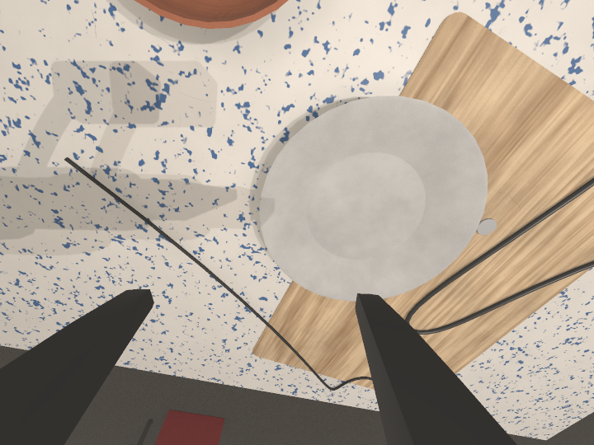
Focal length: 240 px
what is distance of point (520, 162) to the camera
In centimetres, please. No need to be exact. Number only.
21

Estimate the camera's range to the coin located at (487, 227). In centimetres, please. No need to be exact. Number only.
24

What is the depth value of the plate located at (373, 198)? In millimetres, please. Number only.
227

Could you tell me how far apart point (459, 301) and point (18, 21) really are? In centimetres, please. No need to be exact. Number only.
48

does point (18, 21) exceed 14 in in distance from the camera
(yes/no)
No.

